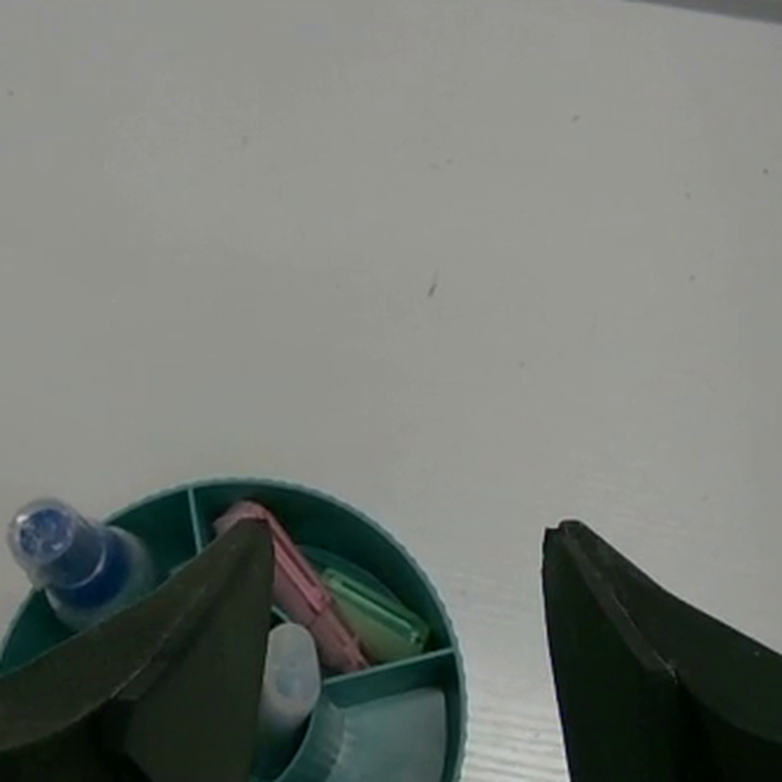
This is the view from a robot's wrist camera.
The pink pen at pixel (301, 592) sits 18 cm from the gripper's fingertips.
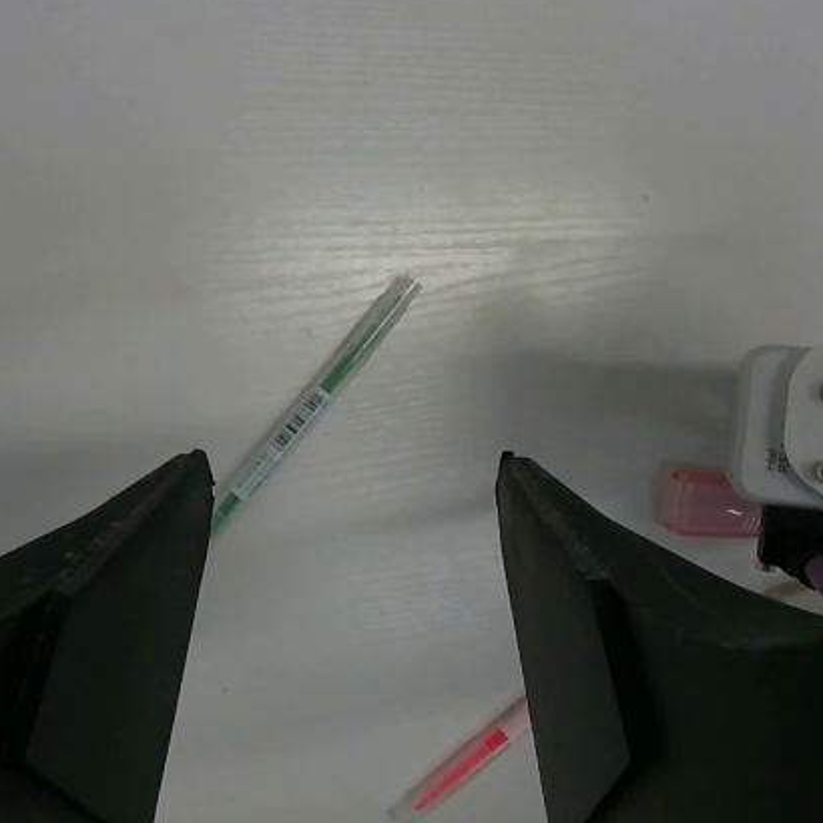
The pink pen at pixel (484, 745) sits 22 cm from the gripper's fingertips.
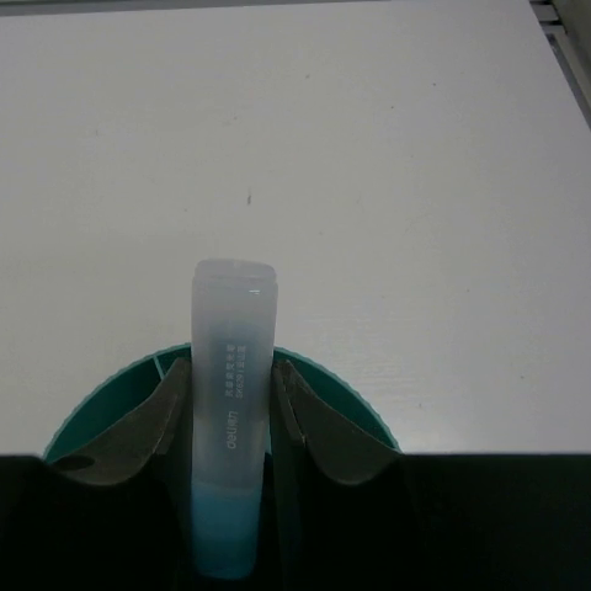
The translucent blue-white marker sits 3 cm from the gripper's fingertips.
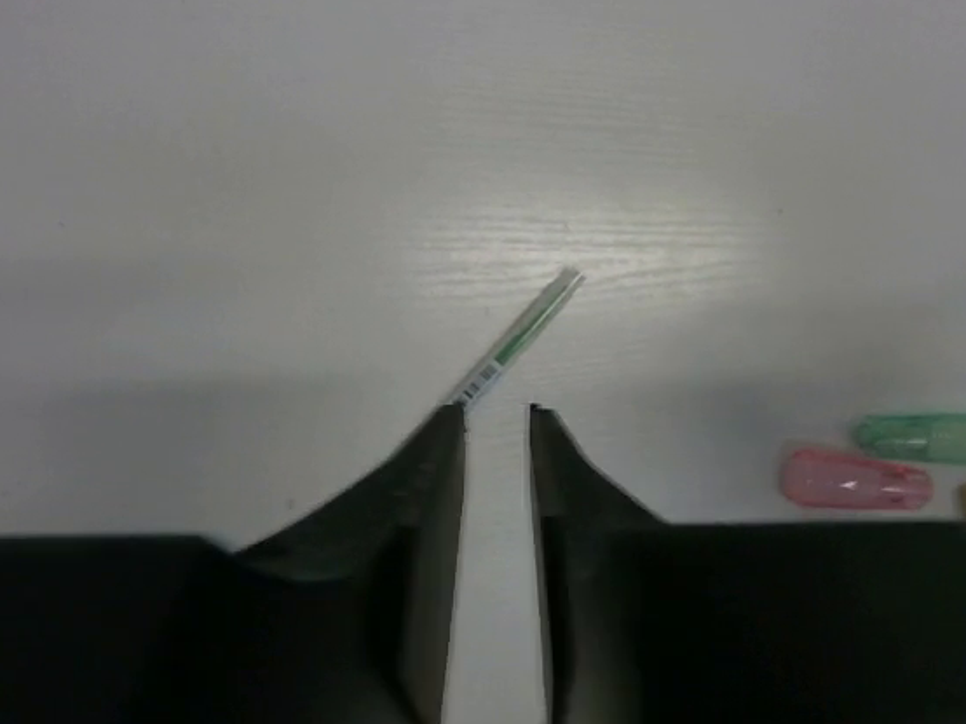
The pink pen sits 24 cm from the gripper's fingertips.
